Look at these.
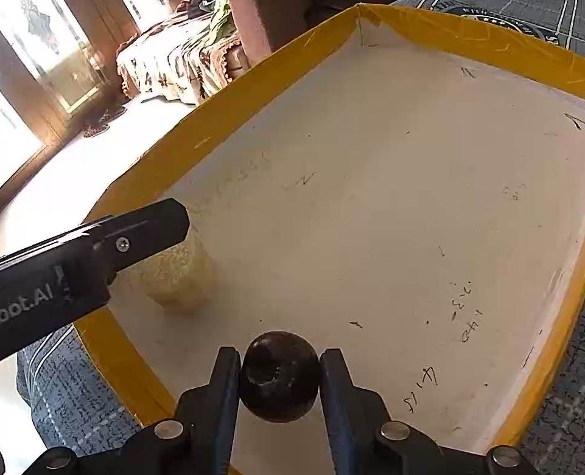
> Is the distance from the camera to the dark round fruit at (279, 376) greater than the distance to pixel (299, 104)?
No
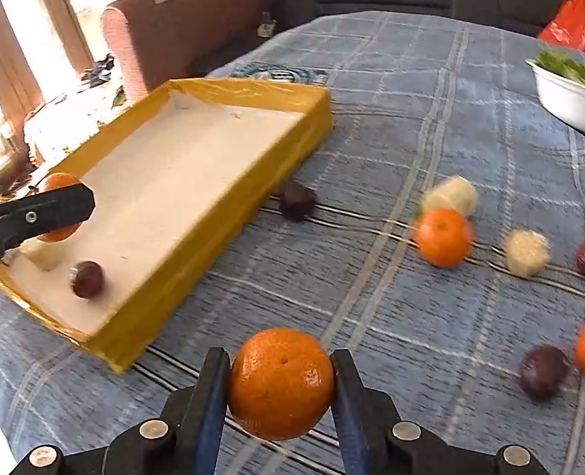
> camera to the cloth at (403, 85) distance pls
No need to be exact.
About 17 inches
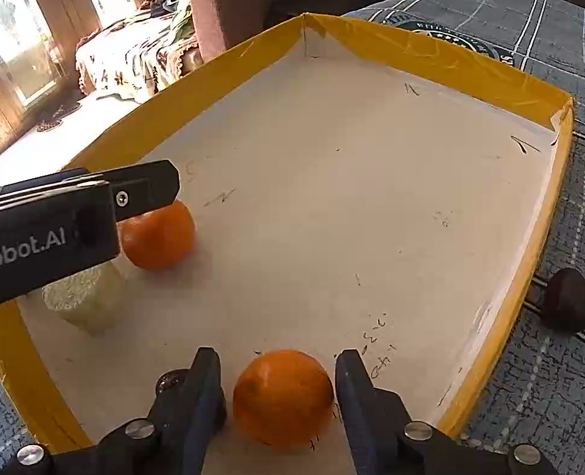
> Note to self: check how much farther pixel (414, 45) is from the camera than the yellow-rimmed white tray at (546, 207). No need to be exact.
About 4 inches
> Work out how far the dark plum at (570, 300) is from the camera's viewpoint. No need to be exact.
About 5 inches
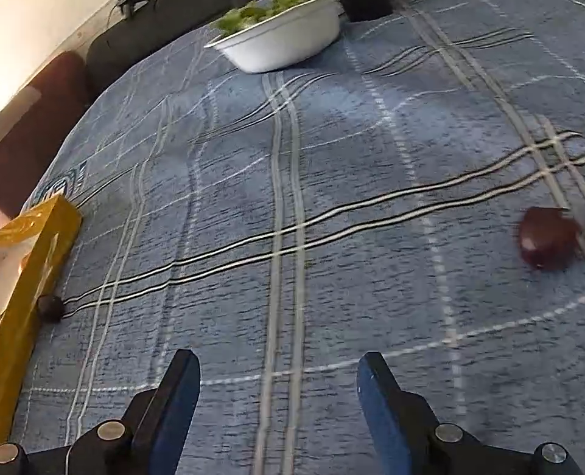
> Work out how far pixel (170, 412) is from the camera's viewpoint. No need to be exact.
About 3 inches
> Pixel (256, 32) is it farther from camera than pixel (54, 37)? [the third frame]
No
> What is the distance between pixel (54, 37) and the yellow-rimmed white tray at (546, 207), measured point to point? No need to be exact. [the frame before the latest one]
About 125 inches
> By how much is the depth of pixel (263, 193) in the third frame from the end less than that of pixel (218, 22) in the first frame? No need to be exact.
51 inches
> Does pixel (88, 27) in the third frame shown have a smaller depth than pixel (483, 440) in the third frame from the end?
No
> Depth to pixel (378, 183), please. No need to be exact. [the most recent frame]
About 8 inches
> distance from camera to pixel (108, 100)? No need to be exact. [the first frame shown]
About 105 inches
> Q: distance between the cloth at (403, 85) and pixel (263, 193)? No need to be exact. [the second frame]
About 10 inches
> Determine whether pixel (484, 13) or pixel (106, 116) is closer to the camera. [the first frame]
Pixel (484, 13)
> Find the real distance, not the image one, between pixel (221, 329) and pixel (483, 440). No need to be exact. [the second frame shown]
About 6 inches
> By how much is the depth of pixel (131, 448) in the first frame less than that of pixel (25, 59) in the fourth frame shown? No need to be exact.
61 inches
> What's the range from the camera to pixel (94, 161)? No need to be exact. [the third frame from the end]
About 15 inches
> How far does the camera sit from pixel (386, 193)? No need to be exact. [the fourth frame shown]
About 8 inches
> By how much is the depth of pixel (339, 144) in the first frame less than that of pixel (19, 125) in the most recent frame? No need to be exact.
40 inches
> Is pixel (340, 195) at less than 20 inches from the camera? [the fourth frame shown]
Yes
